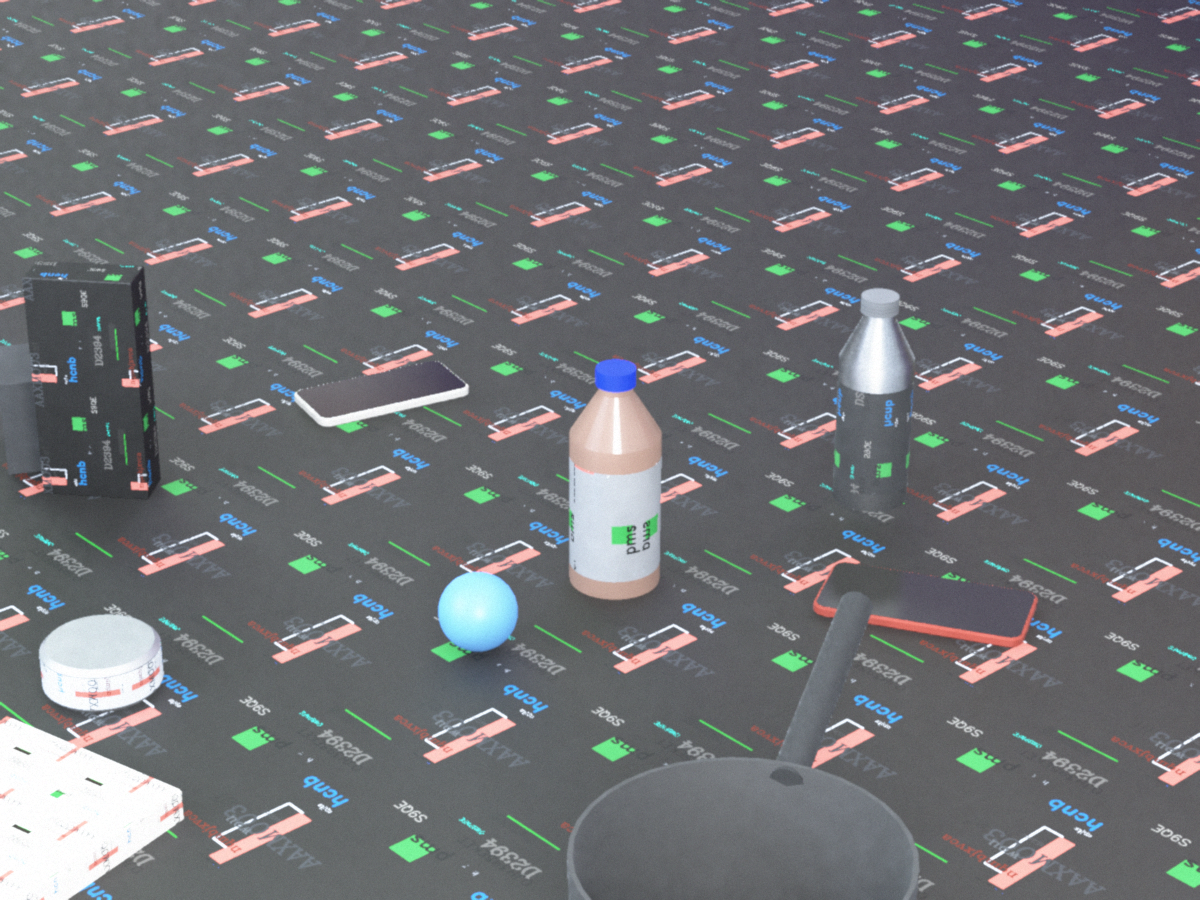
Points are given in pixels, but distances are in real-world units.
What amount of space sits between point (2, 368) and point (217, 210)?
0.590 metres

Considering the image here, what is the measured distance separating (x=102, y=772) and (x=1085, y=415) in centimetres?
96.1

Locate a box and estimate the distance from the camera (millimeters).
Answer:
[92, 379], 2079 millimeters

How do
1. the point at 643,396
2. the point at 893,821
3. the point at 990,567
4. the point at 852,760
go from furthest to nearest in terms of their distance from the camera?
the point at 643,396 → the point at 990,567 → the point at 852,760 → the point at 893,821

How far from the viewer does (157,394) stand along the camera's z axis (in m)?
2.303

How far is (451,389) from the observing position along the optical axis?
2.295 m

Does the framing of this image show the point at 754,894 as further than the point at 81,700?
No

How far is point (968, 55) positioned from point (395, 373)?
1.143 meters

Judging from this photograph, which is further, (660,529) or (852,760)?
(660,529)

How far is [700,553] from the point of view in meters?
2.044

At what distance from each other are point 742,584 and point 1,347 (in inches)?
26.27

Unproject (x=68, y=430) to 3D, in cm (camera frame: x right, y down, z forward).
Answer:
(-42.8, -1.6, 210.2)

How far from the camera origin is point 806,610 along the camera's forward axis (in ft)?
6.445

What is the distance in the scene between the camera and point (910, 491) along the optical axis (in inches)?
84.27

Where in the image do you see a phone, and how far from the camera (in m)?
(380, 393), 2.287 m

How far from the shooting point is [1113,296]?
2.510 meters

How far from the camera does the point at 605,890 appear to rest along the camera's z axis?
1.562m

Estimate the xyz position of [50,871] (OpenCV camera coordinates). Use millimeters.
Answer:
(-342, 262, 1624)

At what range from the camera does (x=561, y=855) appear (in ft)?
5.510
